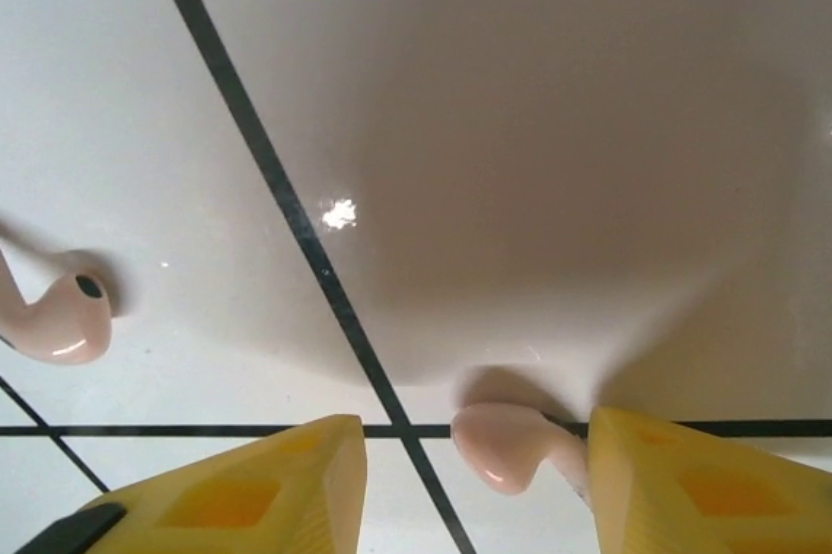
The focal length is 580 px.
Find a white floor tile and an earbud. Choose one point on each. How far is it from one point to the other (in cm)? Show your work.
White floor tile: pixel (133, 171), depth ≈ 8.8 cm
Earbud: pixel (64, 328), depth ≈ 9.8 cm
Gap across the image ≈ 3.2 cm
Depth gap = 9.8 - 8.8 = 1.0 cm
Total distance = √(gap across the image² + depth gap²) = √(3.2² + 1.0²) = 3.4 cm
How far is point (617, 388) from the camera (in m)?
0.090
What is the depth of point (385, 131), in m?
0.074
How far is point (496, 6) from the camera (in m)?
0.062
